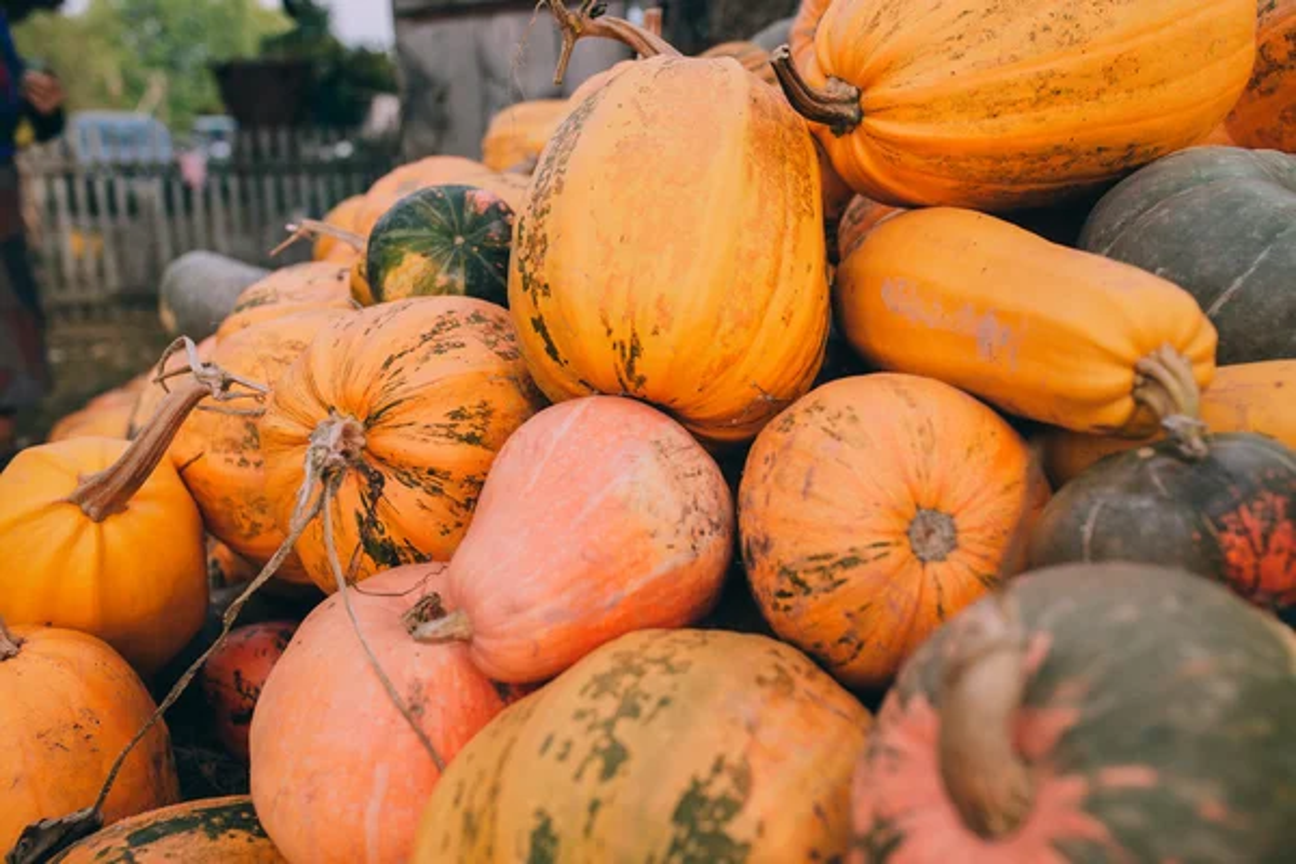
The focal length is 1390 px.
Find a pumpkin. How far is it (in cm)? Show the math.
Location: (1022, 325)
Endpoints: (841, 268), (1208, 376)
Span in pixels = √((1208 − 841)² + (376 − 268)²) = 383 px
True span ≈ 33.0 cm
Distance from the camera = focal length × true span / span in pixels = 1390 × 33.0 / 383 = 119.8 cm
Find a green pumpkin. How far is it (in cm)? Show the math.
Location: (441, 247)
Endpoints: (366, 262), (510, 232)
Span in pixels = √((510 − 366)² + (262 − 232)²) = 147 px
True span ≈ 17.9 cm
Distance from the camera = focal length × true span / span in pixels = 1390 × 17.9 / 147 = 169.3 cm
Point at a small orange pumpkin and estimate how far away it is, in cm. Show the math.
Location: (882, 517)
Endpoints: (770, 623), (992, 411)
Span in pixels = √((992 − 770)² + (623 − 411)²) = 307 px
True span ≈ 25.5 cm
Distance from the camera = focal length × true span / span in pixels = 1390 × 25.5 / 307 = 115.5 cm
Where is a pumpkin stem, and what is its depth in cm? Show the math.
Location: (359, 629)
Endpoints: (325, 487), (437, 772)
Span in pixels = √((437 − 325)² + (772 − 487)²) = 306 px
True span ≈ 25.9 cm
Distance from the camera = focal length × true span / span in pixels = 1390 × 25.9 / 306 = 117.7 cm
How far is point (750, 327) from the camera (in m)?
1.250
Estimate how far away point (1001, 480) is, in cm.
117.5
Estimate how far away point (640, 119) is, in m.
1.286
